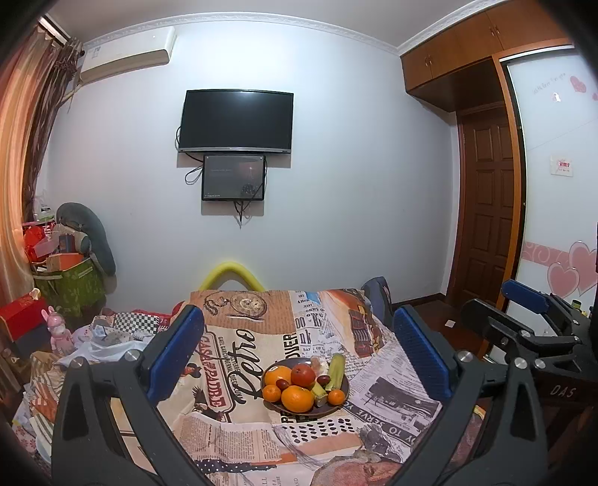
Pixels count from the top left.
**Question:** Who is nearer to the camera, the printed tablecloth at (243, 337) or the spot at pixel (353, 87)?
**Answer:** the printed tablecloth at (243, 337)

**Question:** camera to the spot at pixel (203, 343) distance pls
[meters]
**Answer:** 0.55 metres

**Question:** Tell me if the spot at pixel (114, 309) is nearer to the camera than 2.7 metres.
**Answer:** yes

**Question:** When you look at this photo, can you tell me which of the two, the spot at pixel (314, 198) or the spot at pixel (339, 371), is positioned farther away from the camera that took it?
**Answer:** the spot at pixel (314, 198)

**Question:** Tell me if the spot at pixel (393, 266) is farther away than the spot at pixel (181, 110).
**Answer:** yes

**Question:** I'm wondering how far the printed tablecloth at (243, 337) is from the spot at pixel (203, 343). [meters]
**Answer:** 0.12 metres

**Question:** Between the spot at pixel (339, 371) and the spot at pixel (114, 309), how far is it in meters?
**Answer:** 1.73 metres

